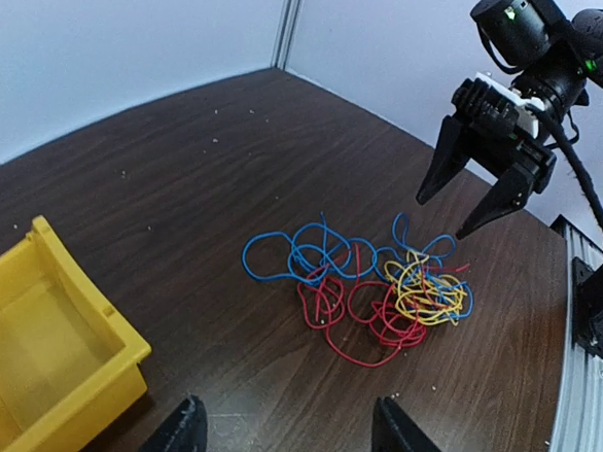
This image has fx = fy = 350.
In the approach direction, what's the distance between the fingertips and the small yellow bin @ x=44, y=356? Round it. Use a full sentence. Depth-wise, along the approach, the small yellow bin @ x=44, y=356 lies in front of the fingers by 9 cm.
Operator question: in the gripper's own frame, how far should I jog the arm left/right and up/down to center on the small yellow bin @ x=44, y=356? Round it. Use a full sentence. To center the small yellow bin @ x=44, y=356 on the tool axis, the gripper moves 19 cm left and 9 cm down.
